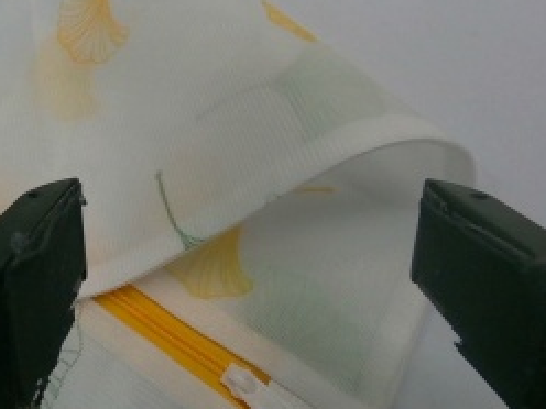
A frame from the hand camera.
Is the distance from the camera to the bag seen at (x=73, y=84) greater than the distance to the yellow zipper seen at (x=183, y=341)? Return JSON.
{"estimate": true}
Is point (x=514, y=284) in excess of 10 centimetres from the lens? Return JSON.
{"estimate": false}
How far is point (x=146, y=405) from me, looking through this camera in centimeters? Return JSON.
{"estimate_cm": 13.2}
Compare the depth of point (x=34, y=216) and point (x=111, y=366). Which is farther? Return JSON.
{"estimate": "point (x=111, y=366)"}
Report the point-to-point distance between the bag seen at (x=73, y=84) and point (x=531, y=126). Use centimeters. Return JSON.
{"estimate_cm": 17.8}
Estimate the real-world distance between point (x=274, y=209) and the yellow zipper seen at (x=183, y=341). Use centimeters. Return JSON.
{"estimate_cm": 5.2}
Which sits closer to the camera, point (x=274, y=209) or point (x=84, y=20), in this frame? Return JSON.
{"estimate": "point (x=274, y=209)"}
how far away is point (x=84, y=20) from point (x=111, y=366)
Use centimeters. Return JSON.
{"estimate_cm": 15.1}
